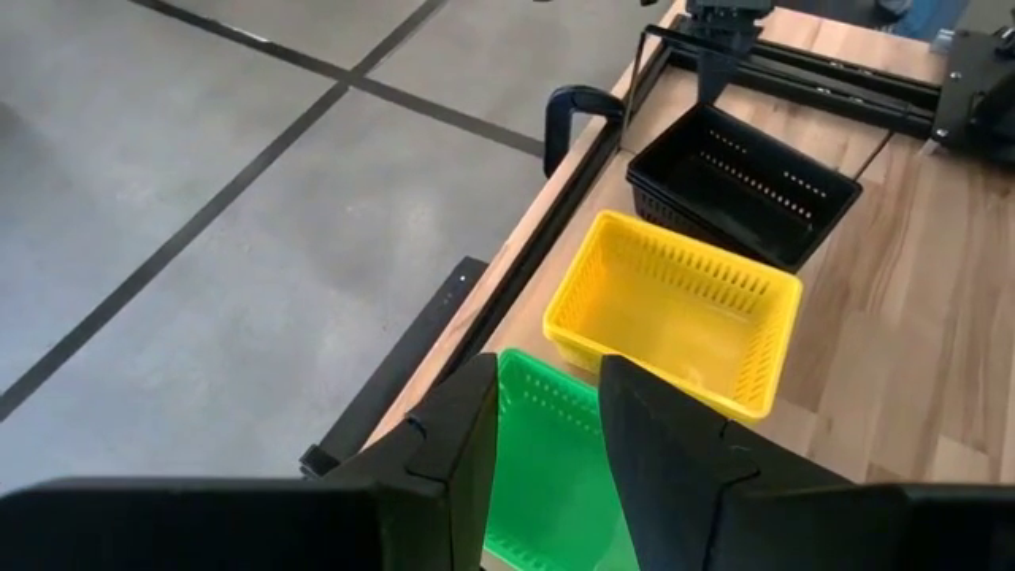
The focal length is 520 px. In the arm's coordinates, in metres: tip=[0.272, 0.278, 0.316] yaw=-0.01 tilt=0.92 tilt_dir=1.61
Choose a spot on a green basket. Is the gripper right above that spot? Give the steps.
Green basket: pixel (555, 524)
Where the gripper would land: (557, 544)
Gap right in the image ≈ -0.001 m
Gap up in the image ≈ 0.012 m
Image right, in the arm's axes = (cos(yaw), sin(yaw)) = (cos(-0.01), sin(-0.01)) = (1.000, -0.010)
Image up, in the arm's axes = (-sin(yaw), cos(yaw)) = (0.010, 1.000)
Move = gap right × image right + gap up × image up = -0.001 × (1.000, -0.010) + 0.012 × (0.010, 1.000) = (-0.001, 0.012) m
New position = tip + move = (0.272, 0.278) + (-0.001, 0.012) = (0.271, 0.290) m
Length of the move = √((-0.001)² + 0.012²) = 0.012 m
Lined up (within 0.02 m)? 0.012 < 0.02, so yes
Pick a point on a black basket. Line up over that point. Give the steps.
Black basket: pixel (731, 189)
Where the gripper would land: (557, 544)
Gap right in the image ≈ 0.181 m
Gap up in the image ≈ 0.299 m
Image right, in the arm's axes = (cos(yaw), sin(yaw)) = (cos(-0.01), sin(-0.01)) = (1.000, -0.010)
Image up, in the arm's axes = (-sin(yaw), cos(yaw)) = (0.010, 1.000)
Move = gap right × image right + gap up × image up = 0.181 × (1.000, -0.010) + 0.299 × (0.010, 1.000) = (0.184, 0.297) m
New position = tip + move = (0.272, 0.278) + (0.184, 0.297) = (0.456, 0.575) m
Length of the move = √(0.184² + 0.297²) = 0.349 m
Lined up before the move (within 0.02 m)? 0.349 ≥ 0.02, so no
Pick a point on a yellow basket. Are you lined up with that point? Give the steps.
Yellow basket: pixel (663, 302)
Where the gripper would land: (557, 544)
Gap right in the image ≈ 0.097 m
Gap up in the image ≈ 0.180 m
Image right, in the arm's axes = (cos(yaw), sin(yaw)) = (cos(-0.01), sin(-0.01)) = (1.000, -0.010)
Image up, in the arm's axes = (-sin(yaw), cos(yaw)) = (0.010, 1.000)
Move = gap right × image right + gap up × image up = 0.097 × (1.000, -0.010) + 0.180 × (0.010, 1.000) = (0.099, 0.179) m
New position = tip + move = (0.272, 0.278) + (0.099, 0.179) = (0.371, 0.457) m
Length of the move = √(0.099² + 0.179²) = 0.205 m
Lined up (within 0.02 m)? 0.205 ≥ 0.02, so no
